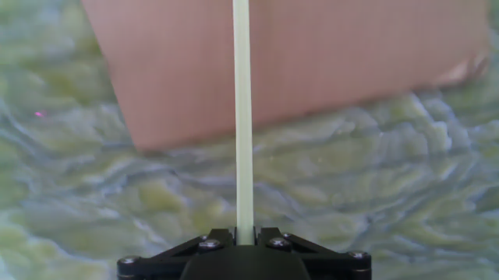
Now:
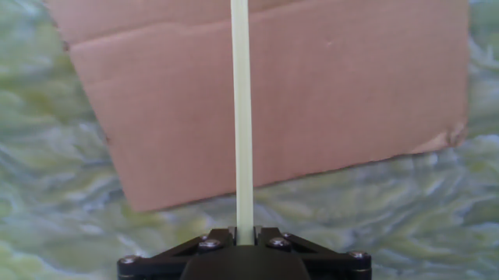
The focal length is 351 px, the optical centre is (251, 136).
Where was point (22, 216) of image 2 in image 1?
[39, 199]
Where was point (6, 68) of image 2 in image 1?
[29, 47]
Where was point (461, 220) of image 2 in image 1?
[474, 206]
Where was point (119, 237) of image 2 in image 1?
[135, 222]
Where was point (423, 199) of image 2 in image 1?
[437, 185]
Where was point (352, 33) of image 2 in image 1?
[371, 15]
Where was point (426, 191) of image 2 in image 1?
[441, 177]
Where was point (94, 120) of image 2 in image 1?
[115, 101]
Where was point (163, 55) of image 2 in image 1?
[185, 36]
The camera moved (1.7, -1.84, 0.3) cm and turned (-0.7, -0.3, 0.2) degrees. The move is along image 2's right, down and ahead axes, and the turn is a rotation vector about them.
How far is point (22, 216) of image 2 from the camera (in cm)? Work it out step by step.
In image 1: (39, 199)
Lens distortion: small
Without the rotation = (39, 199) rotated by (0.7, 0.3, -0.2) degrees = (42, 195)
Shift in y = 195 - 216 = -21 px
Pixels from centre = 195 - 136 = 59 px
Depth = (focal length × move down - pixels from centre × move ahead) / shift = (351 × (-1.84) - 59 × 0.3) / (-21) = (-645.84 - 17.7) / (-21) = -663.54 / (-21) = 31.6 cm
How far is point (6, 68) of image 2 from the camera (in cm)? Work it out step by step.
In image 1: (29, 47)
Lens distortion: small
Without the rotation = (29, 47) rotated by (0.7, 0.3, -0.2) degrees = (31, 43)
Shift in x = 31 - 6 = 25 px
Pixels from centre = 31 - 251 = -220 px
Depth = (focal length × move right - pixels from centre × move ahead) / shift = (351 × 1.7 - (-220) × 0.3) / 25 = (596.7 - (-66)) / 25 = 662.7 / 25 = 26.5 cm
